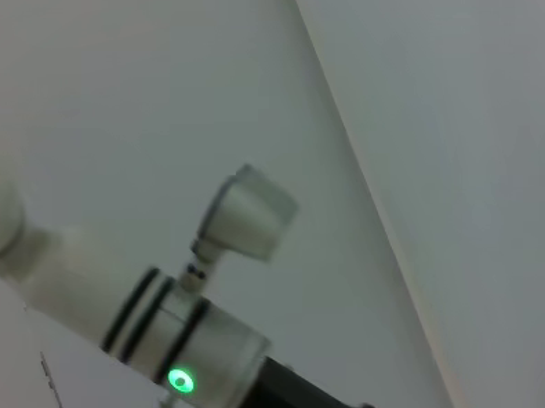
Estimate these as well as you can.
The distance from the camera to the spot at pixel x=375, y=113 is 88.7cm.
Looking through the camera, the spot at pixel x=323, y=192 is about 91.5cm away.
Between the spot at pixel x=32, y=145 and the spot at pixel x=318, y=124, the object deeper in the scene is the spot at pixel x=318, y=124.
